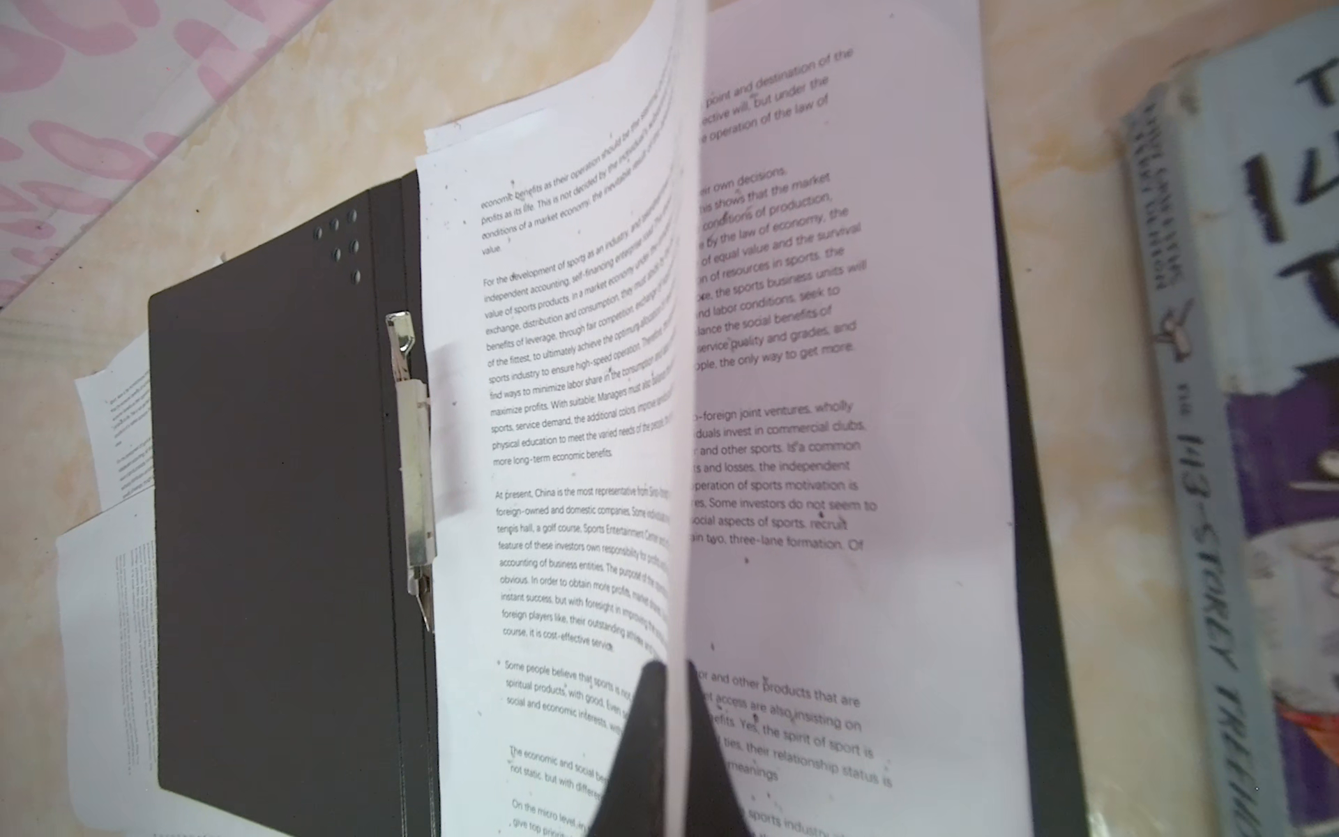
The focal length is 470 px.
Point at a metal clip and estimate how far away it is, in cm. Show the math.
Pixel: (411, 393)
Opposite edges: (403, 312), (429, 631)
Apparent size = √((429 - 403)² + (631 - 312)²) = 320 px
Physical size ≈ 13.3 cm
Depth = focal length · physical size / apparent size = 470 · 13.3 / 320 = 19.5 cm
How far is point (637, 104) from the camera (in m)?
0.174
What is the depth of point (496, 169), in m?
0.201
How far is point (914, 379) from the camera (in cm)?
13.4
